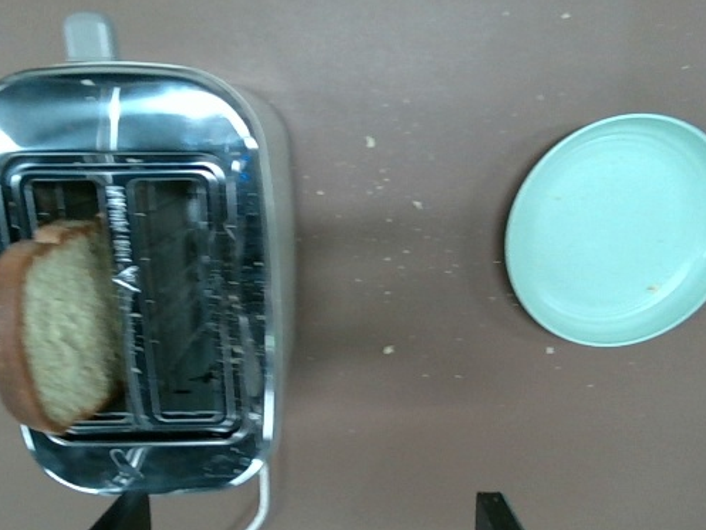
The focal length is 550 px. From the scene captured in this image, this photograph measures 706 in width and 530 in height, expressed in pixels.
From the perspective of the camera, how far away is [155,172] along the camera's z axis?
0.919ft

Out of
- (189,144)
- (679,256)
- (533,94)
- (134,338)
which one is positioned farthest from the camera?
(679,256)

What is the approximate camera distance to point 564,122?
463 mm

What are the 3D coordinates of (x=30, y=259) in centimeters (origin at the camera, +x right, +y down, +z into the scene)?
(-15.3, -0.3, 25.9)

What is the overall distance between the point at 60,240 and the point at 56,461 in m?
0.136

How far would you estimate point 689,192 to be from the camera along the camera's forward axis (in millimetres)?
470

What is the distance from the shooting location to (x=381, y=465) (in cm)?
53.4

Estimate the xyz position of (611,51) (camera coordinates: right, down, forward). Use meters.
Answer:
(0.208, -0.171, 0.451)

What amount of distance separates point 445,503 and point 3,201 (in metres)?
0.472

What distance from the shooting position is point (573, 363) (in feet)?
1.693

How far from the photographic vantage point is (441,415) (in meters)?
0.523

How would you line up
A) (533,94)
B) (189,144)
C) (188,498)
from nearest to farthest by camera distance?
1. (189,144)
2. (533,94)
3. (188,498)

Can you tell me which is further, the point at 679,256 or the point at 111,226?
the point at 679,256

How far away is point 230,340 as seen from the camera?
30.4 centimetres

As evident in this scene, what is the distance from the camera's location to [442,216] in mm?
477

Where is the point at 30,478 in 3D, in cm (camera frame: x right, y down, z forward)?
(-31.5, 20.8, 52.1)

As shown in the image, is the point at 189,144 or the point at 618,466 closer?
the point at 189,144

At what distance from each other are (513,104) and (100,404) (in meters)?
0.378

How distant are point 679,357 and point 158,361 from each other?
0.474m

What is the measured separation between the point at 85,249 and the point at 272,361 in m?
0.118

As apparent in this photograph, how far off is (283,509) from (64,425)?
319 millimetres

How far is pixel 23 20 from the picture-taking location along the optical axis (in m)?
0.427

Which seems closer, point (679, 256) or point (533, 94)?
point (533, 94)
